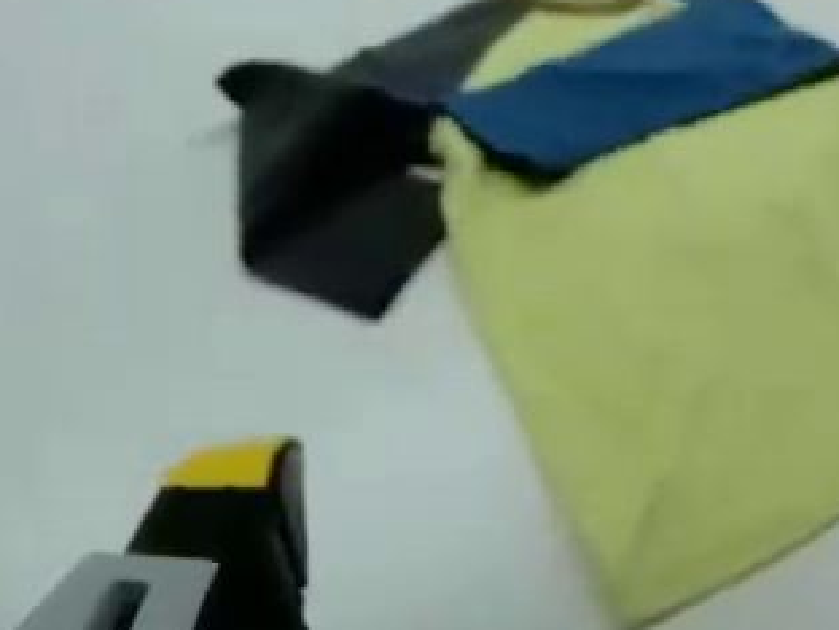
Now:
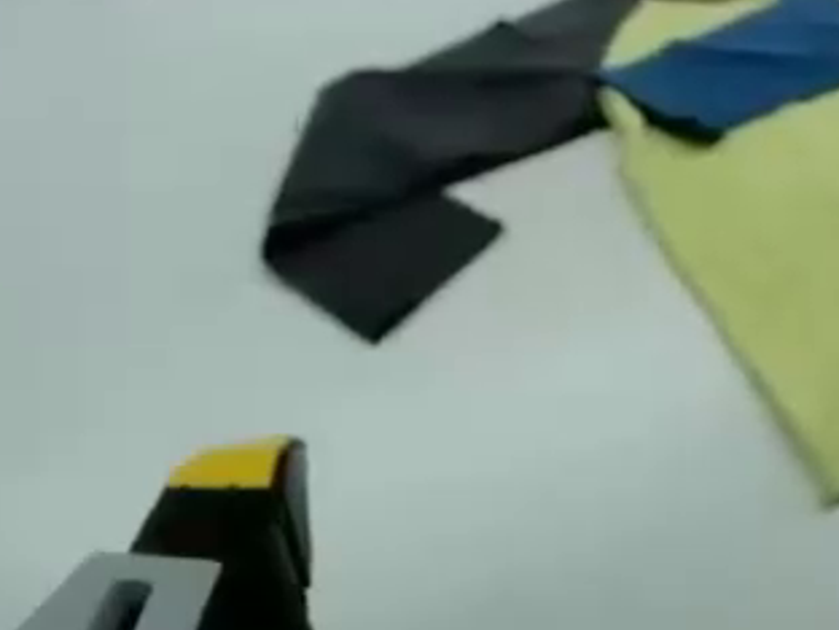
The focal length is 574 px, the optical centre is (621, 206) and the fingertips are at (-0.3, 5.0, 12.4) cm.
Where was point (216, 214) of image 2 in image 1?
[195, 213]
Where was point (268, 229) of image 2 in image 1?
[244, 225]
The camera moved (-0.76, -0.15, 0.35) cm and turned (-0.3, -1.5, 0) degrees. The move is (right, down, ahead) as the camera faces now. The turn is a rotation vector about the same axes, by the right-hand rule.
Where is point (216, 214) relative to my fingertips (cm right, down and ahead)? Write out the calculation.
Same point in image 1: (195, 213)
Lens distortion: too large to triangulate
Estimated depth ≈ 25.2 cm
Right of the camera ≈ -21.8 cm
Down from the camera ≈ 0.4 cm
Offset = (right, down, depth) − fingertips = (-21.8, 0.4, 25.2) − (-0.3, 5.0, 12.4) = (-21.5, -4.6, 12.8) cm
Between the fingers? no
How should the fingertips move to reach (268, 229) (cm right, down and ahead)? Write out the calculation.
Same point in image 1: (244, 225)
Lens distortion: too large to triangulate
Estimated depth ≈ 23.9 cm
Right of the camera ≈ -17.0 cm
Down from the camera ≈ 1.1 cm
Offset = (right, down, depth) − fingertips = (-17.0, 1.1, 23.9) − (-0.3, 5.0, 12.4) = (-16.7, -3.9, 11.5) cm
Between the fingers? no
